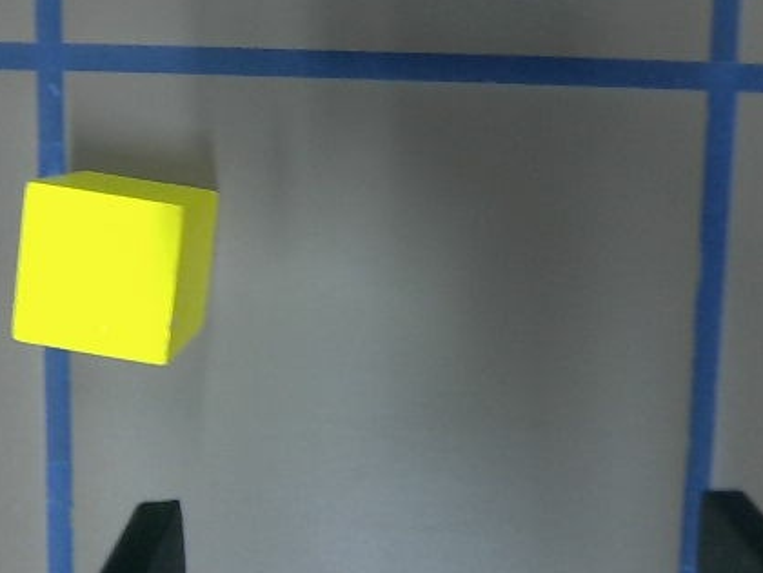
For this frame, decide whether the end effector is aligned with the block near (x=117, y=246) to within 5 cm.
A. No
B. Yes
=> A.
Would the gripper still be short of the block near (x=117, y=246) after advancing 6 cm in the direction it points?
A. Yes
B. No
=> A.
